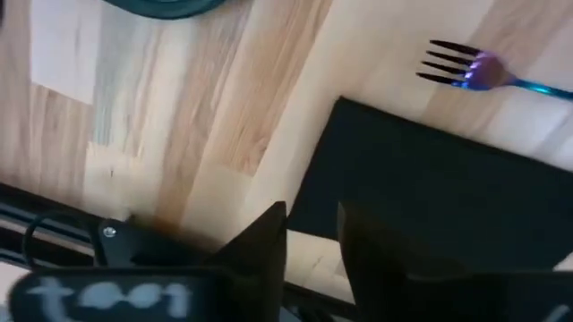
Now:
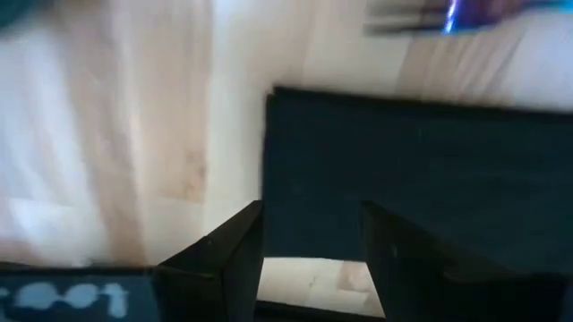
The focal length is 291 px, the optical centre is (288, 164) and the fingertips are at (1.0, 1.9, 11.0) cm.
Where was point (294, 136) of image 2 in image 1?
[345, 136]
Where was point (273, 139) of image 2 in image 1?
[327, 135]
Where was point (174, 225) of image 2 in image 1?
[218, 192]
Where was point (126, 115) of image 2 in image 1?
[221, 95]
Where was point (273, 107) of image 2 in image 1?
[335, 112]
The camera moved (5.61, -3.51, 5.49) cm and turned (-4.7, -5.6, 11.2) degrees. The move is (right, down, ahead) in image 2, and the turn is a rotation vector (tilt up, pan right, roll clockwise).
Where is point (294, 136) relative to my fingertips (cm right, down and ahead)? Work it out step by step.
Same point in image 1: (345, 136)
Lens distortion: small
With the camera's turn undone = (345, 136) rotated by (4.7, 5.6, -11.2) degrees = (367, 97)
Shift in x = 367 - 294 = 73 px
Pixels from centre = 367 - 288 = 79 px
Depth = (focal length * move right - pixels from centre * move ahead) / shift = (291 * 5.61 - 79 * 5.49) / 73 = (1632.51 - 433.71) / 73 = 1198.8 / 73 = 16.4 cm
Right of the camera = (x - centre x) * depth / focal length = (294 - 288) * 16.4 / 291 = 0.3 cm
Down from the camera = (y - centre y) * depth / focal length = (136 - 164) * 16.4 / 291 = -1.6 cm
Offset = (right, down, depth) - fingertips = (0.3, -1.6, 16.4) - (1.0, 1.9, 11.0) = (-0.7, -3.5, 5.4) cm
Would the fingertips close on that exact spot? no
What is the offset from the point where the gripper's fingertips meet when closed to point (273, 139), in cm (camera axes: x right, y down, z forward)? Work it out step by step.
Same point in image 1: (327, 135)
Lens distortion: small
With the camera's turn undone = (327, 135) rotated by (4.7, 5.6, -11.2) degrees = (348, 100)
Shift in x = 348 - 273 = 75 px
Pixels from centre = 348 - 288 = 60 px
Depth = (focal length * move right - pixels from centre * move ahead) / shift = (291 * 5.61 - 60 * 5.49) / 75 = (1632.51 - 329.4) / 75 = 1303.11 / 75 = 17.4 cm
Right of the camera = (x - centre x) * depth / focal length = (273 - 288) * 17.4 / 291 = -0.9 cm
Down from the camera = (y - centre y) * depth / focal length = (139 - 164) * 17.4 / 291 = -1.5 cm
Offset = (right, down, depth) - fingertips = (-0.9, -1.5, 17.4) - (1.0, 1.9, 11.0) = (-1.9, -3.4, 6.4) cm
Would the fingertips close on that exact spot? no
